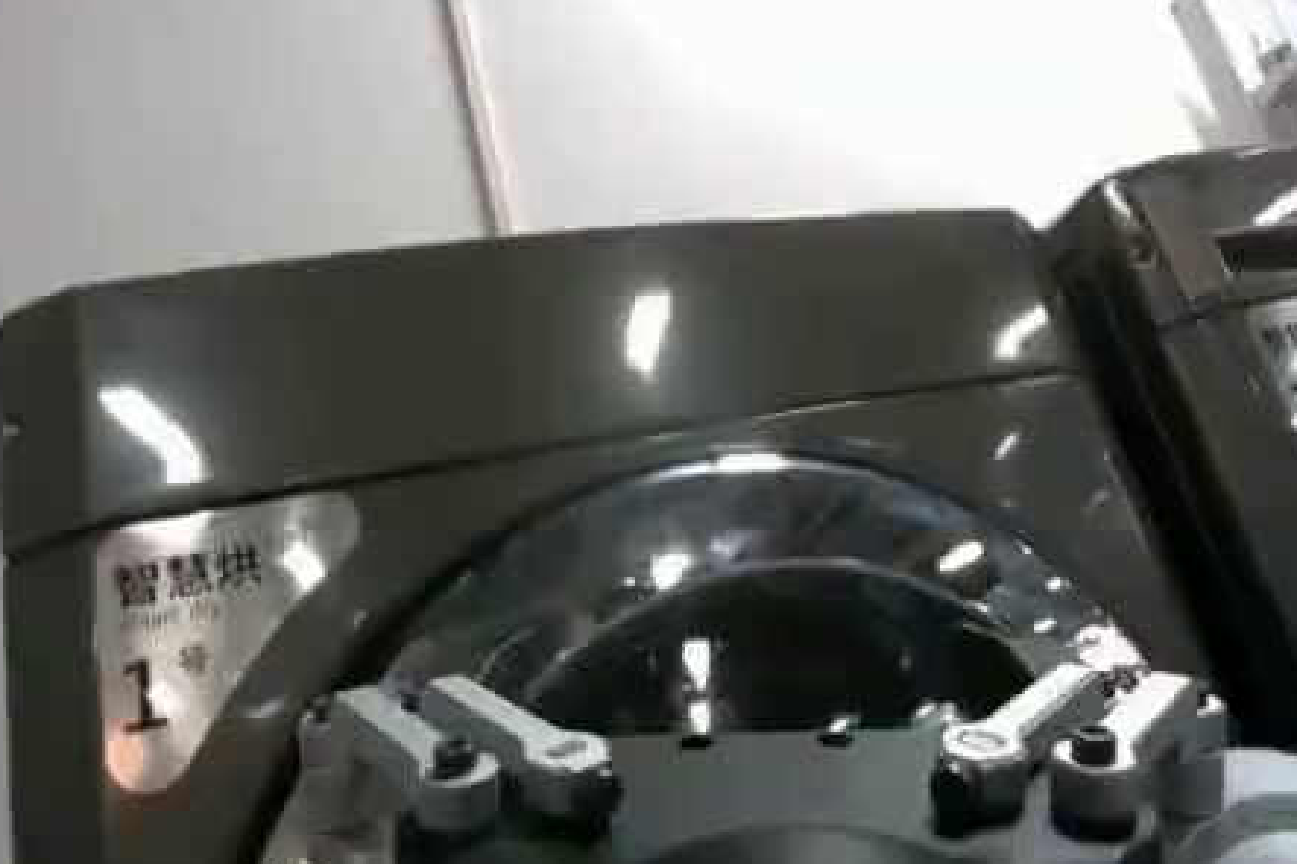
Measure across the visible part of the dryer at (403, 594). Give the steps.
Physical size: about 62.1 cm
Endpoints: (5, 634), (1136, 521)
Size in pixels = sqrt((1136 - 5)^2 + (634 - 521)^2) = 1137 px
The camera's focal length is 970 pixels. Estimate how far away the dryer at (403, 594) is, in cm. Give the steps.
Distance from the camera = focal length * physical size / size in pixels = 970 * 62.1 / 1137 = 53.0 cm
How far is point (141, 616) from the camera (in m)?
0.437
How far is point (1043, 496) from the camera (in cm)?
59.8
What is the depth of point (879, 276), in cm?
62.2
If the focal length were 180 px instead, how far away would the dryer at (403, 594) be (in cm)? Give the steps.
Distance from the camera = focal length * physical size / size in pixels = 180 * 62.1 / 1137 = 9.8 cm
